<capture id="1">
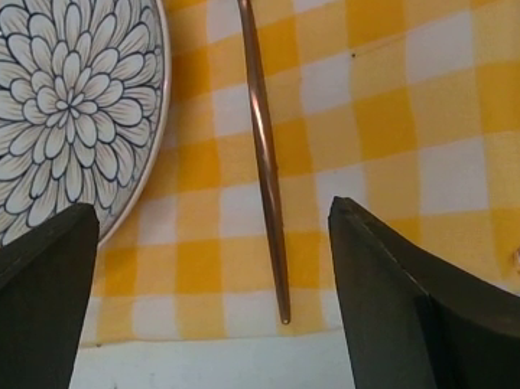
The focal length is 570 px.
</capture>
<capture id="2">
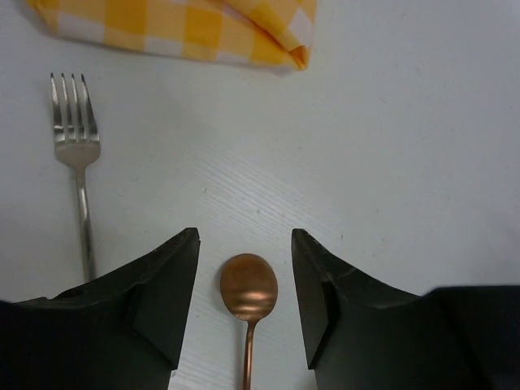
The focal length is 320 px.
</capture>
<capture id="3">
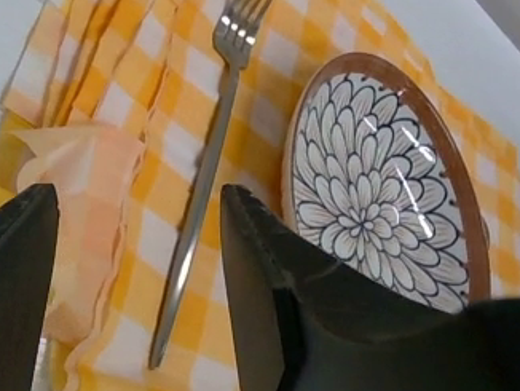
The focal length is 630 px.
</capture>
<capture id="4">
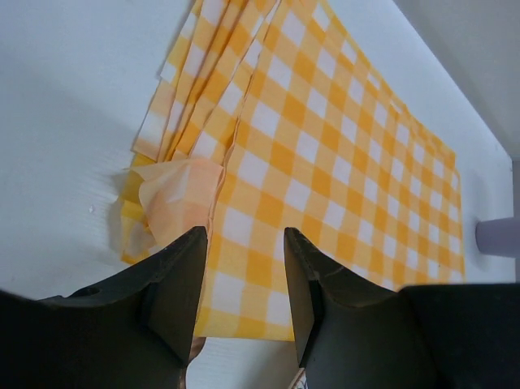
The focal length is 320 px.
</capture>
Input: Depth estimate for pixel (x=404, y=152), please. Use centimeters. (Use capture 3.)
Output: Around 44.5 centimeters.
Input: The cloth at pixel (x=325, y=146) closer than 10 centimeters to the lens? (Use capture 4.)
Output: no
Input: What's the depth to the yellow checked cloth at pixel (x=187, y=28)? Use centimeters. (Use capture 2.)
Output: About 22.6 centimeters from the camera.
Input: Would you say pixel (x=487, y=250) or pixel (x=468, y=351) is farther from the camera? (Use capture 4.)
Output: Pixel (x=487, y=250) is further away.
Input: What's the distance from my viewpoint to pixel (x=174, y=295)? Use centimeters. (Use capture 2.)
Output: 10.9 centimeters, roughly.
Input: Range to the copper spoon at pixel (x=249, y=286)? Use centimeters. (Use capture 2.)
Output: 24.0 centimeters from the camera.
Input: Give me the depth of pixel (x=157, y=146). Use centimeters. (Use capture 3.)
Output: Looks like 29.0 centimeters.
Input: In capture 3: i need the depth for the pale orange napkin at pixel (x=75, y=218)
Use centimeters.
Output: 23.3 centimeters or so.
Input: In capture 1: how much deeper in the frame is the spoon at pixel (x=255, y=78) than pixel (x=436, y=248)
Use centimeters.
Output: It's 6.0 centimeters farther away.
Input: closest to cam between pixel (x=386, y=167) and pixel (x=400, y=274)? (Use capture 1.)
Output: Pretty sure it's pixel (x=400, y=274).
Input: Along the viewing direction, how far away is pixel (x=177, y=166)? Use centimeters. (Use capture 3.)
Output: I'd estimate 30.0 centimeters.
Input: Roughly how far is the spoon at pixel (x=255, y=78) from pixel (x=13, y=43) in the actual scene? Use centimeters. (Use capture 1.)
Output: That's roughly 19.5 centimeters.
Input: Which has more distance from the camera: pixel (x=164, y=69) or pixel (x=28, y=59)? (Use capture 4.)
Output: That would be pixel (x=164, y=69).
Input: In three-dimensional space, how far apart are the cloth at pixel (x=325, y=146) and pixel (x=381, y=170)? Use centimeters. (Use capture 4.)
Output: That's roughly 9.9 centimeters.
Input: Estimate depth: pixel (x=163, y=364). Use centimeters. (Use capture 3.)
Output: That's 27.6 centimeters.
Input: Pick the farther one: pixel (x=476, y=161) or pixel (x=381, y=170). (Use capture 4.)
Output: It's pixel (x=476, y=161).
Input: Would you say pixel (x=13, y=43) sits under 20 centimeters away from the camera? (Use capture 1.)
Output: no
